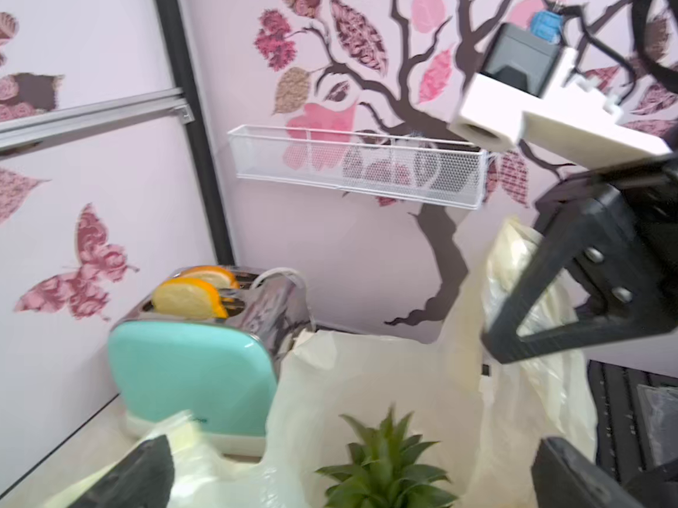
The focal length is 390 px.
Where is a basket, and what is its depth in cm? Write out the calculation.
Location: (410, 168)
Endpoints: (352, 191), (359, 133)
Apparent span = sqrt((359 - 352)^2 + (191 - 133)^2) = 58 px
True span ≈ 9.4 cm
Distance from the camera = focal length * true span / apparent span = 390 * 9.4 / 58 = 63.2 cm
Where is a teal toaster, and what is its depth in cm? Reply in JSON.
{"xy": [204, 367], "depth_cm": 49.7}
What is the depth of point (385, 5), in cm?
55.5
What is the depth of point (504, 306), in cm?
18.5
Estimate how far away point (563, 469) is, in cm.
8.0
